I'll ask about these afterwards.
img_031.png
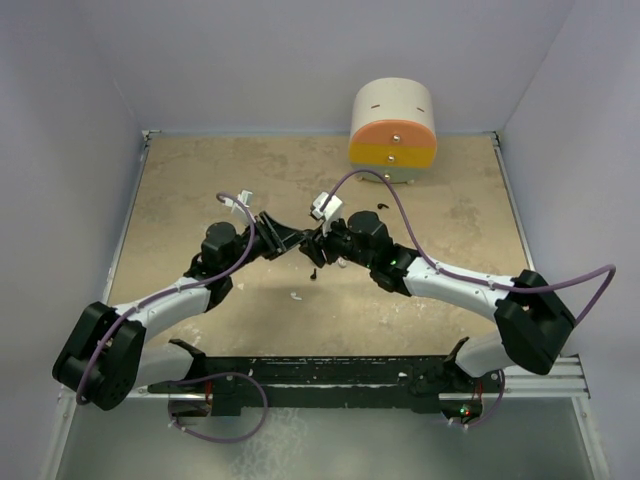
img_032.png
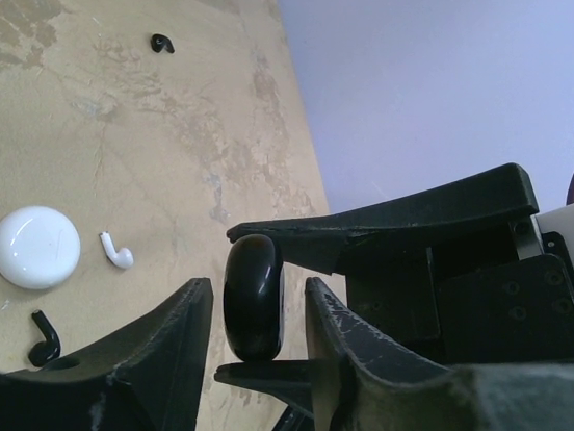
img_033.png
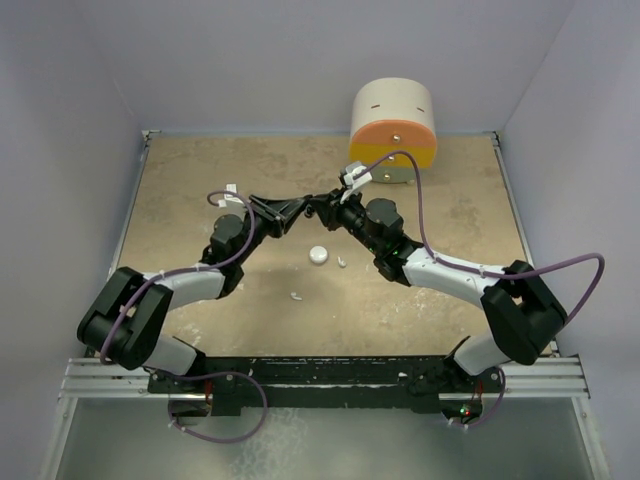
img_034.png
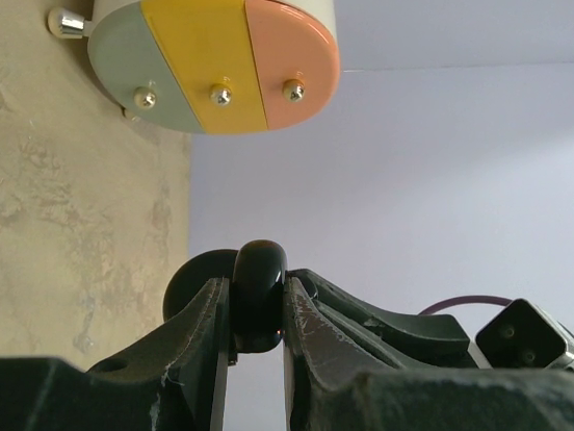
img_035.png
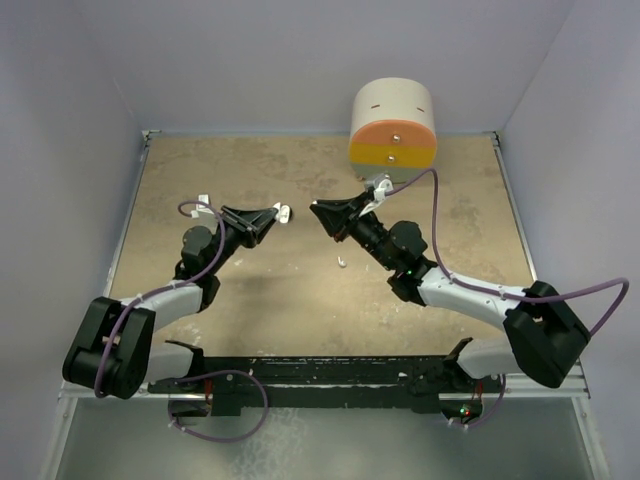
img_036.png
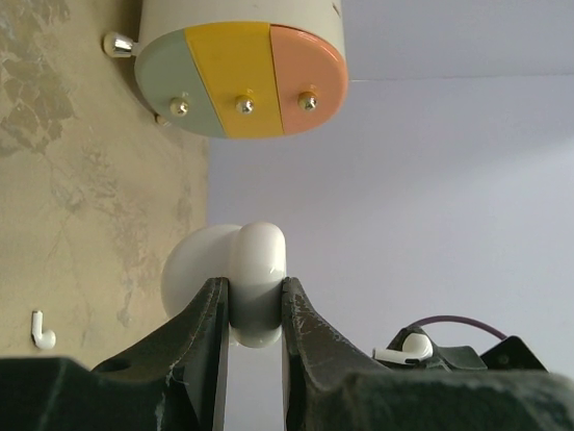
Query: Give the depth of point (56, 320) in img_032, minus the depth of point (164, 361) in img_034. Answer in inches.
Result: 6.9
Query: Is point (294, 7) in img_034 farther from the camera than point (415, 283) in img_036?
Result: no
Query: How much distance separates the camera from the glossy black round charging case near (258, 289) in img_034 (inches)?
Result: 5.5
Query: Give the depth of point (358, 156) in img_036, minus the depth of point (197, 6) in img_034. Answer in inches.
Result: 22.3
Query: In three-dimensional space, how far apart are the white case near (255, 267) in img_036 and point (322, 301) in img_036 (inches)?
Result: 27.9
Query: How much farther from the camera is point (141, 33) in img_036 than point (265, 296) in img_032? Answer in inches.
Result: 10.9
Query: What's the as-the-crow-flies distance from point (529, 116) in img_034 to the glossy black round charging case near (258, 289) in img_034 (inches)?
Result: 34.4
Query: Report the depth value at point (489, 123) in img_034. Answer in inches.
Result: 32.2
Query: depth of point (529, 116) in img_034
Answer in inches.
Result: 32.3
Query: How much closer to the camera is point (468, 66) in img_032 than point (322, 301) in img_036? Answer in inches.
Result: 6.7
